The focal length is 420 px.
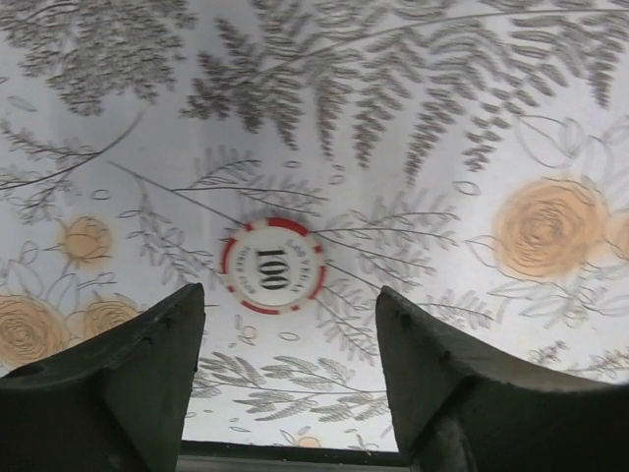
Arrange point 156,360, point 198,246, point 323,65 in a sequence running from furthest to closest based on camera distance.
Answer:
point 198,246 > point 323,65 > point 156,360

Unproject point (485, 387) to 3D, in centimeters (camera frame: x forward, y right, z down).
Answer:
(6.7, 2.7, 2.4)

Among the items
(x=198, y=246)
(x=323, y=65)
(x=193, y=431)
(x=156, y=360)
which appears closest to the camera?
(x=156, y=360)

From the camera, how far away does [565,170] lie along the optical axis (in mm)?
153

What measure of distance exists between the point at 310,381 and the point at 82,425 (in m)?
0.129

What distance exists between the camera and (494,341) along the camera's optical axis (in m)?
0.178

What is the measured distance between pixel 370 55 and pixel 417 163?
40mm

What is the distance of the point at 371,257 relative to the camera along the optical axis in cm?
16.3

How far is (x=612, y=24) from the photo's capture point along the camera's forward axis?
0.447 ft

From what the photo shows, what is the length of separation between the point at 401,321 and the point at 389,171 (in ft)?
0.187

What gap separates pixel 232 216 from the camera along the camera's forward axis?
156 mm

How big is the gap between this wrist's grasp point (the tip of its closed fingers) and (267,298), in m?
0.023

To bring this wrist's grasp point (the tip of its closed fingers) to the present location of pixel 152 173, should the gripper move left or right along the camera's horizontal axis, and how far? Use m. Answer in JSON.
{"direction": "left", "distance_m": 0.048}

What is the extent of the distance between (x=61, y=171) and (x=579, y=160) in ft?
0.606

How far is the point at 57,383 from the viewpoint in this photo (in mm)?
61

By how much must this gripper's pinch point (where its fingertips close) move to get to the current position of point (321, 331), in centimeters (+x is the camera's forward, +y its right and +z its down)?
(2.6, 1.3, 1.9)

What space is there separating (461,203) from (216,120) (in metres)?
0.092

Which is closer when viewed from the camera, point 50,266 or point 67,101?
point 67,101

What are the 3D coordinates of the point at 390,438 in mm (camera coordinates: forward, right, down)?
(197, 35, 94)

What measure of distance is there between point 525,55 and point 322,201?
0.264ft

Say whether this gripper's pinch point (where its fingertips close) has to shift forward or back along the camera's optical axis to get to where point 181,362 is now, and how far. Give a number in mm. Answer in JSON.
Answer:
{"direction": "back", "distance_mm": 28}

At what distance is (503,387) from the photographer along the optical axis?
0.063m

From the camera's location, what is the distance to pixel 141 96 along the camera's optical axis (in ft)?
0.460

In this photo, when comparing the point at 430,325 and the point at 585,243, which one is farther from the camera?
the point at 585,243

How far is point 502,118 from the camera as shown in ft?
0.478

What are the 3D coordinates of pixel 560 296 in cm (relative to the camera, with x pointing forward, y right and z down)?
(17.1, 9.7, 2.4)

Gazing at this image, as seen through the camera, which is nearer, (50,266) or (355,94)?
(355,94)
